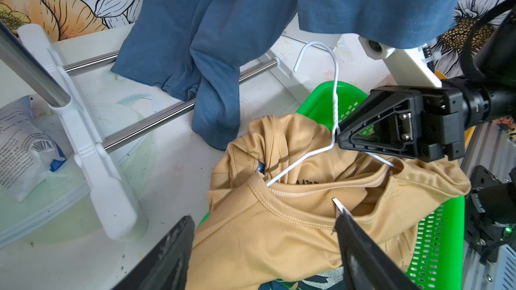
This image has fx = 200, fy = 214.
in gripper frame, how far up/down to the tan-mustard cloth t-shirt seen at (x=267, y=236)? down: 8 cm
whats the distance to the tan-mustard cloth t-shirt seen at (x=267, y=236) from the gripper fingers approx. 9 cm
